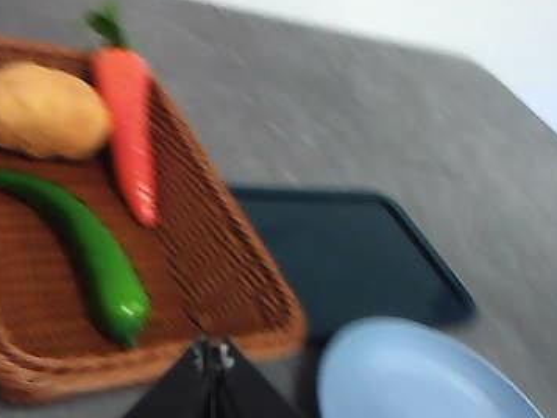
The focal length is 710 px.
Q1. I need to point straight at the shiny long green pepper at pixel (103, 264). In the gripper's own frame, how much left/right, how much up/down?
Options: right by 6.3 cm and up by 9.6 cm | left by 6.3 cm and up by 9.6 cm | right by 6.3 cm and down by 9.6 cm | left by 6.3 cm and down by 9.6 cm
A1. left by 6.3 cm and down by 9.6 cm

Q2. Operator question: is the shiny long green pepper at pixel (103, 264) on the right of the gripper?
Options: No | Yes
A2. No

